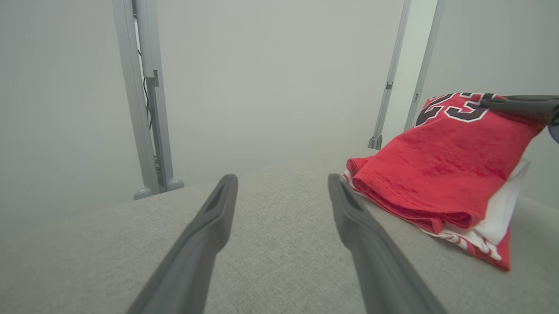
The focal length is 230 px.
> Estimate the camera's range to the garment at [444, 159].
25.6 cm from the camera.
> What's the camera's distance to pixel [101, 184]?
46.0 cm or so.
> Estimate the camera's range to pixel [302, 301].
15.0 cm, roughly.
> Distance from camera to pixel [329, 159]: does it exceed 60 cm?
no
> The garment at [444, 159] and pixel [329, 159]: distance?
It's about 21.3 cm.
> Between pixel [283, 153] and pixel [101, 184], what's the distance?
Estimated: 49.4 cm.
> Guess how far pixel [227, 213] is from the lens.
Depth: 8.5 cm.
